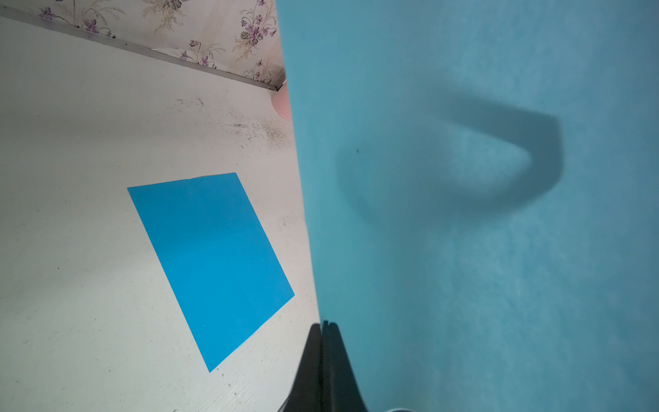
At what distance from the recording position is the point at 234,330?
1.307ft

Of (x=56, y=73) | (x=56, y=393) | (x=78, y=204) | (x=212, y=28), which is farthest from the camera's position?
(x=212, y=28)

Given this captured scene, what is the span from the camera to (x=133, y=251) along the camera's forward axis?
0.34 m

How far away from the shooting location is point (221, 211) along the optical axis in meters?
0.47

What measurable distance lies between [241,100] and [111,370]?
2.005 ft

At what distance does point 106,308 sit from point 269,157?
456 millimetres

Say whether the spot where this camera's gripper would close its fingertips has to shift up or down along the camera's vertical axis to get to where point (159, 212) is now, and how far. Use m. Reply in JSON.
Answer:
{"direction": "up", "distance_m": 0.036}

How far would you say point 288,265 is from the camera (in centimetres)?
54.5

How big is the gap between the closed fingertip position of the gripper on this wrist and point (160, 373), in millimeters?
348

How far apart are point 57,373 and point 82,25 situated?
0.55 meters

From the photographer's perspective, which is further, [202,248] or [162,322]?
[202,248]

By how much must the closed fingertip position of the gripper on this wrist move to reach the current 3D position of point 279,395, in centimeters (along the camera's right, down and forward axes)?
(-8.1, 26.9, 31.4)

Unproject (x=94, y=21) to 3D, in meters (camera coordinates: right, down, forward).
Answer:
(-0.441, -0.324, 0.439)

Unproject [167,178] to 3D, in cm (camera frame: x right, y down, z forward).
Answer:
(-28.8, -4.2, 42.2)

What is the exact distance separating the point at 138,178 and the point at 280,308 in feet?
1.12

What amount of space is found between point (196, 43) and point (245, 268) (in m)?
0.54

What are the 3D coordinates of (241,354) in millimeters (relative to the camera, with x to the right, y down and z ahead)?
(-141, 240, 391)

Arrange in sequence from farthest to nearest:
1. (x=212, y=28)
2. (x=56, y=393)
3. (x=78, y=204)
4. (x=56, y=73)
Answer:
1. (x=212, y=28)
2. (x=56, y=73)
3. (x=78, y=204)
4. (x=56, y=393)

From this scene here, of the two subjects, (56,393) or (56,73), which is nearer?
(56,393)

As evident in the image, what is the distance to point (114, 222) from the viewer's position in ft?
1.11

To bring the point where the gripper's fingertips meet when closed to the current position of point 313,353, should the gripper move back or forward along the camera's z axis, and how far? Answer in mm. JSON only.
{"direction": "back", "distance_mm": 19}

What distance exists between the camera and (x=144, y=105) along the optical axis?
0.45 metres

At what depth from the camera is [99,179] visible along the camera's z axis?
0.35 m

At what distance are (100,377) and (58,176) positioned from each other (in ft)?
0.82

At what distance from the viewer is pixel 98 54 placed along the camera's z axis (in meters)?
0.42

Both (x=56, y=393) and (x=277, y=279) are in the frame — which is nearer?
(x=56, y=393)

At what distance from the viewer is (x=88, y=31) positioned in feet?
1.46
